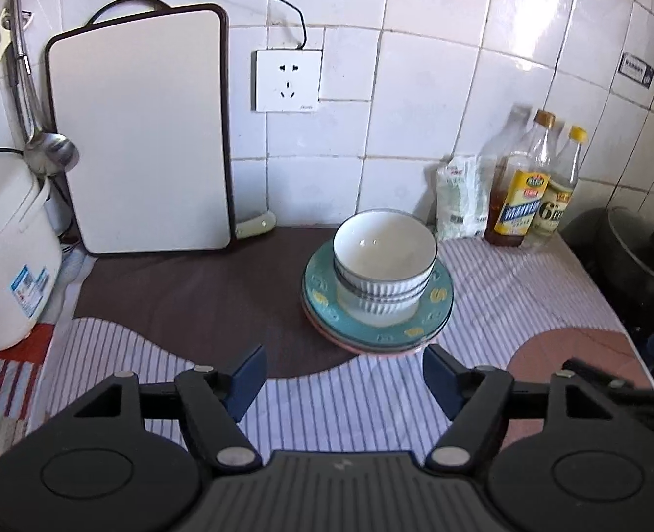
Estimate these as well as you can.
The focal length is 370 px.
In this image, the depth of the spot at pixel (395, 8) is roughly 40.4 centimetres.
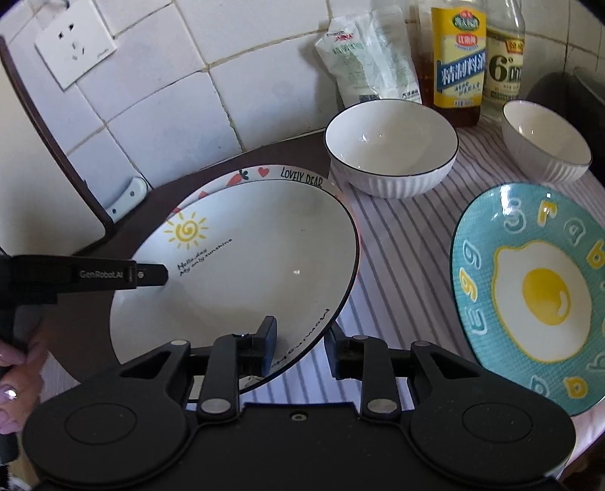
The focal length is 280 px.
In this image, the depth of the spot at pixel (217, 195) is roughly 22.8 centimetres.
